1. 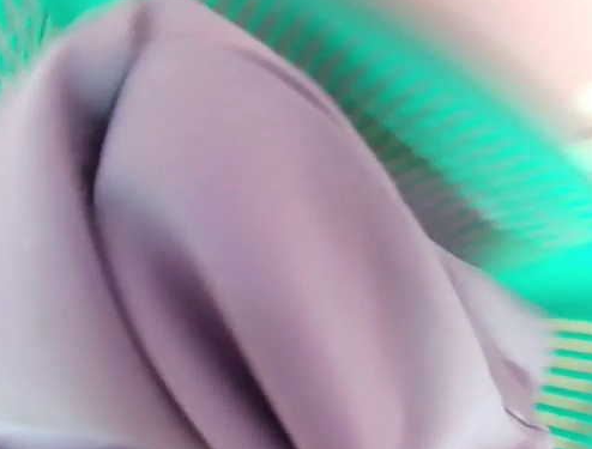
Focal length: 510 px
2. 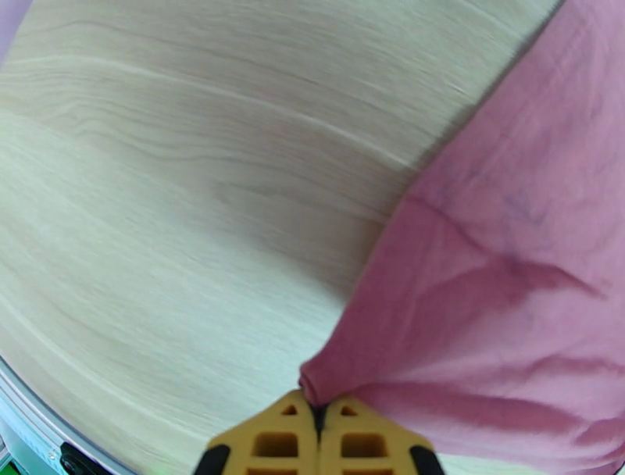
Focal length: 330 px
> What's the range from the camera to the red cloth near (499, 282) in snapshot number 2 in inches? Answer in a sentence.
The depth is 5.3 inches.
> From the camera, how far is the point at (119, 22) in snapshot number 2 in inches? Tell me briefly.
Roughly 4.6 inches.
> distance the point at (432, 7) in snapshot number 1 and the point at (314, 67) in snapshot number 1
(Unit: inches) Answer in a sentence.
My estimate is 2.4 inches.
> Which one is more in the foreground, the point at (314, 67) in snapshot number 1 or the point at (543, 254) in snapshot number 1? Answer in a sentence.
The point at (314, 67) in snapshot number 1 is closest.
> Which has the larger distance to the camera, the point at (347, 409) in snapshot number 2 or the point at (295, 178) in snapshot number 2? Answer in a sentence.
My answer is the point at (295, 178) in snapshot number 2.
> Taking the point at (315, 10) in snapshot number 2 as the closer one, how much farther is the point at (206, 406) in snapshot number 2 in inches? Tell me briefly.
Roughly 1.7 inches farther from the camera.
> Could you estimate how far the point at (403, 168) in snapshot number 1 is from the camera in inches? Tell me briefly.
9.3 inches from the camera.
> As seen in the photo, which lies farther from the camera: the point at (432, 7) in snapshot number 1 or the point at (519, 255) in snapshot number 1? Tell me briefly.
Farther: the point at (519, 255) in snapshot number 1
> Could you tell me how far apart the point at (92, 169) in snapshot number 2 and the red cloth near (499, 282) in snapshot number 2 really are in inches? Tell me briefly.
8.2 inches
